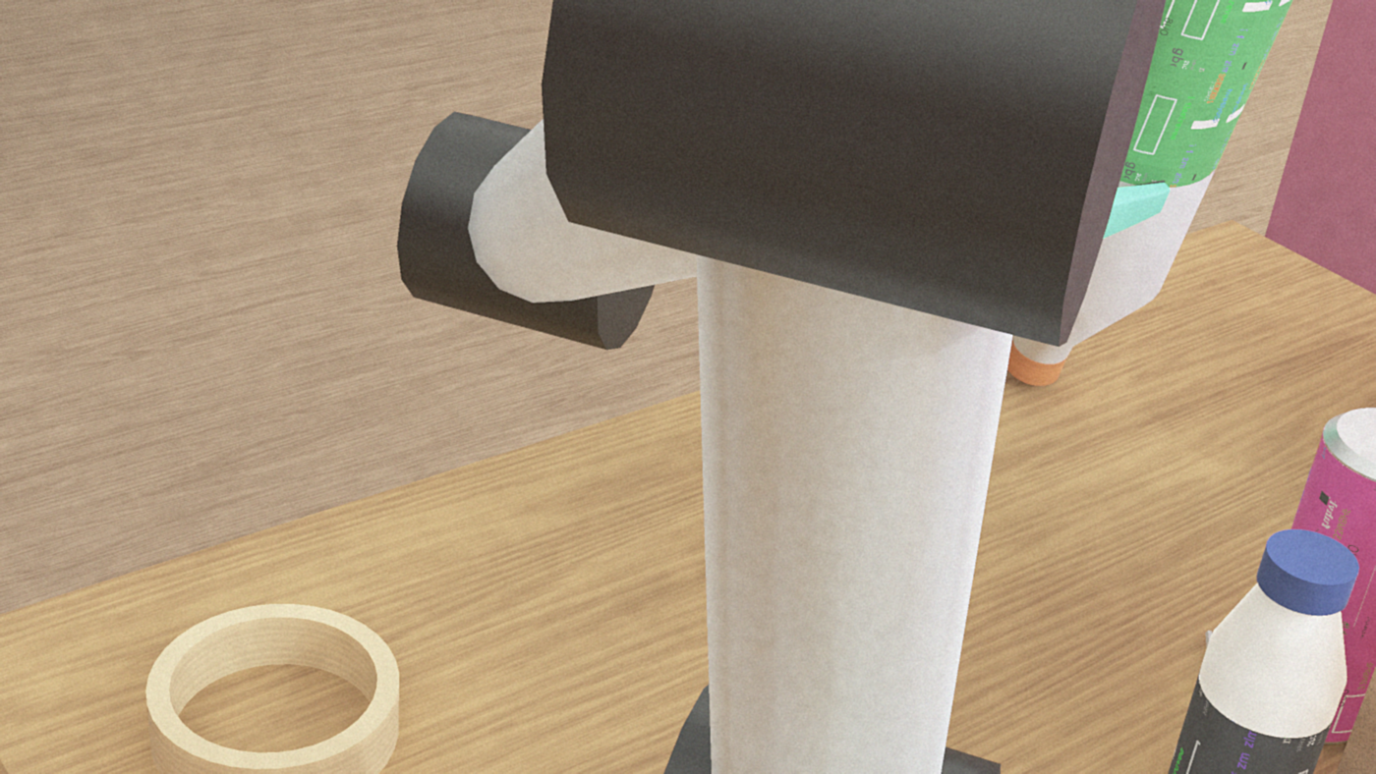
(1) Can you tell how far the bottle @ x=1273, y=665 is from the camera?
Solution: Around 61.2 cm
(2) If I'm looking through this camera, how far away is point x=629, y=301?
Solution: Around 74.3 cm
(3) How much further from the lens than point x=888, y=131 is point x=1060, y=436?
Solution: Around 66.2 cm
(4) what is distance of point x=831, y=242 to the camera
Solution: Around 28.7 cm
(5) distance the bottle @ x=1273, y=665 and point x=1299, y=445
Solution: Around 36.3 cm
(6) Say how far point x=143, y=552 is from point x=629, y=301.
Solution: Around 122.3 cm
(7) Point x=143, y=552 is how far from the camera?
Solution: Around 183.5 cm
